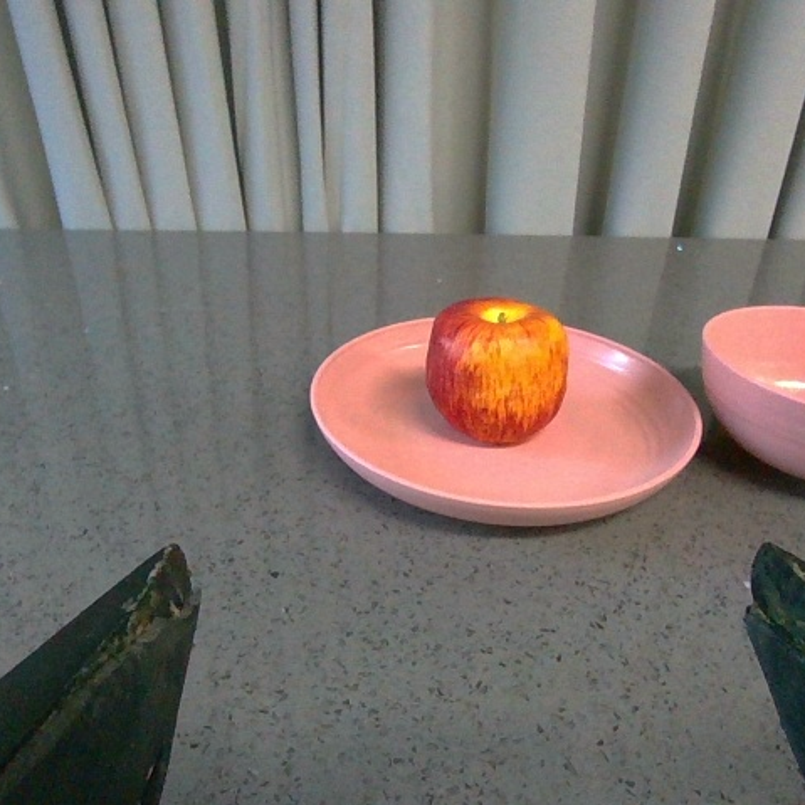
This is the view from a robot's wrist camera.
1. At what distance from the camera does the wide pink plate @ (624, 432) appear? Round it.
35 centimetres.
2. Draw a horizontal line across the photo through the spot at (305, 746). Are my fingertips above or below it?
Above.
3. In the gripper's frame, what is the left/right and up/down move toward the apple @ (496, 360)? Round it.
4 centimetres right / 6 centimetres down.
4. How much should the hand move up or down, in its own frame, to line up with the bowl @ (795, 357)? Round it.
9 centimetres down.
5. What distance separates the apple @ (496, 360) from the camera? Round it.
31 centimetres.
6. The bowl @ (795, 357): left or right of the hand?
Right.
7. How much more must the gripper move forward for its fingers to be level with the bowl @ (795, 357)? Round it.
26 centimetres.
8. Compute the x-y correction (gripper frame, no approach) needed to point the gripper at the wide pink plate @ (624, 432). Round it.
11 centimetres right / 11 centimetres down.
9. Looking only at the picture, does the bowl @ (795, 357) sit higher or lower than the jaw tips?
Higher.
